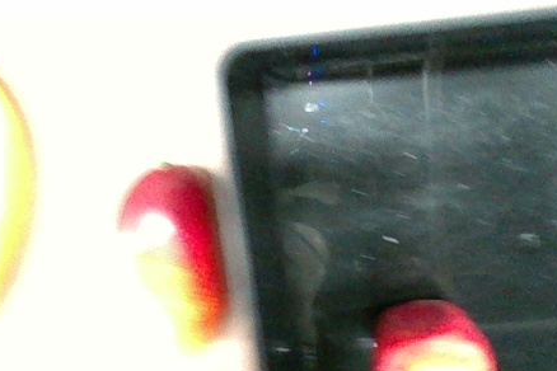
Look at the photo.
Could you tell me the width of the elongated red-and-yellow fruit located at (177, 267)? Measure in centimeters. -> 4.5 cm.
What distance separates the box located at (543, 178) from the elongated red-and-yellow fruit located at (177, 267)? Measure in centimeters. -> 21.6 cm.
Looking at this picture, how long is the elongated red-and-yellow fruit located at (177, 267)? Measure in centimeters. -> 10.3 cm.
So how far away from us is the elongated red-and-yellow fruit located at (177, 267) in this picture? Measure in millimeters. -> 261 mm.
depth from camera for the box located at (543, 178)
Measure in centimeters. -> 28.7 cm.
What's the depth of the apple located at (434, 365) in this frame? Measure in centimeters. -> 26.2 cm.
